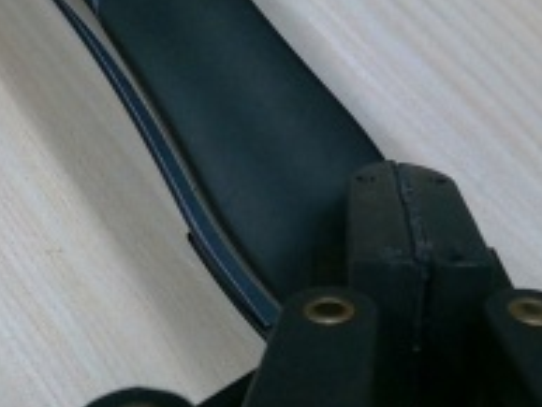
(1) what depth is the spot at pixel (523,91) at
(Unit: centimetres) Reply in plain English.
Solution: Along the camera's viewing axis, the spot at pixel (523,91) is 19.6cm out.
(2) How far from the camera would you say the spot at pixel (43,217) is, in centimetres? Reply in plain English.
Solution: The camera sees the spot at pixel (43,217) at a depth of 19.4cm.
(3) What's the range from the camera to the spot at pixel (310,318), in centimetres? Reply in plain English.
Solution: Along the camera's viewing axis, the spot at pixel (310,318) is 7.2cm out.
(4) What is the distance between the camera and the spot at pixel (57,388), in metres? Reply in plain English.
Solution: From where the picture was taken, the spot at pixel (57,388) is about 0.181m away.
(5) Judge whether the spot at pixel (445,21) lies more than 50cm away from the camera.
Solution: No
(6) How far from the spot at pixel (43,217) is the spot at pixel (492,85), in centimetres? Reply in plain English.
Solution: The estimated distance from the spot at pixel (43,217) to the spot at pixel (492,85) is 15.0cm.
